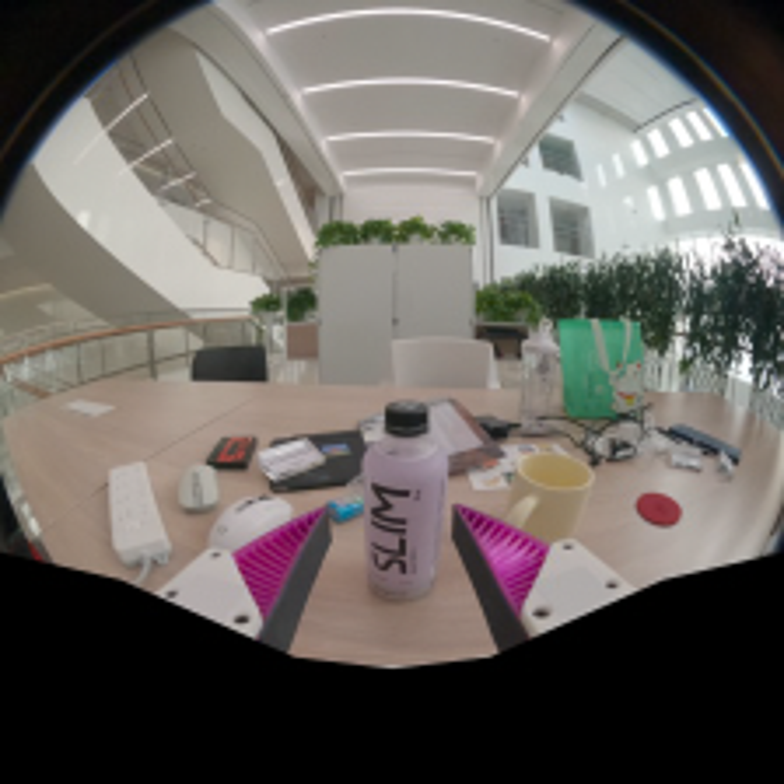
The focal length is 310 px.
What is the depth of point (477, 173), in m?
6.588
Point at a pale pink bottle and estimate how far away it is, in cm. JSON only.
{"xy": [404, 509], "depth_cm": 19.9}
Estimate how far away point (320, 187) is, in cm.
687.3
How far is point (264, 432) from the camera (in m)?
0.616
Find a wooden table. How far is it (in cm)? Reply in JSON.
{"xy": [141, 428], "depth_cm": 57.5}
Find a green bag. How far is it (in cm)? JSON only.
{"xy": [600, 365], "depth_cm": 64.4}
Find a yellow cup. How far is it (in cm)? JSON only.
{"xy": [554, 470], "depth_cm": 32.3}
